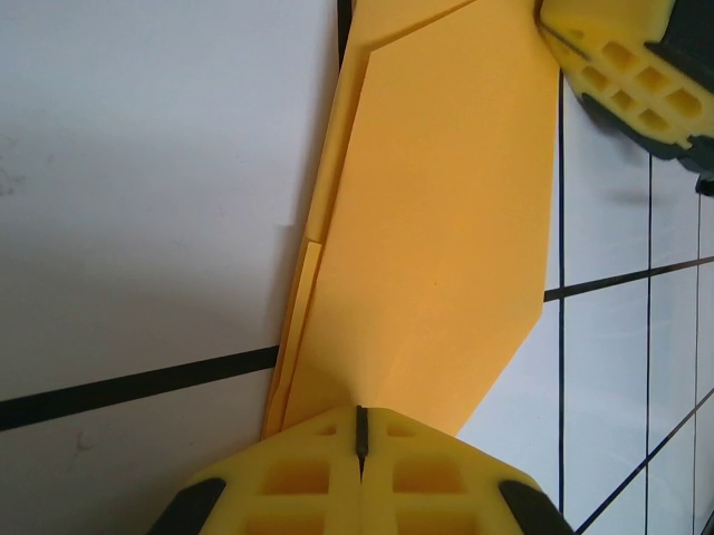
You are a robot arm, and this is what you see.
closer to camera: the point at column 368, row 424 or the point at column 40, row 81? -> The closer one is the point at column 40, row 81.
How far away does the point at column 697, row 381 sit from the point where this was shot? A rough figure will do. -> Maybe 30 centimetres.
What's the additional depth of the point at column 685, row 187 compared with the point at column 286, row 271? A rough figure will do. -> The point at column 685, row 187 is farther by 18 centimetres.
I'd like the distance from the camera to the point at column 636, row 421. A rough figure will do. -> About 22 centimetres from the camera.
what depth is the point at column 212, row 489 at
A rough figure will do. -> Roughly 6 centimetres.
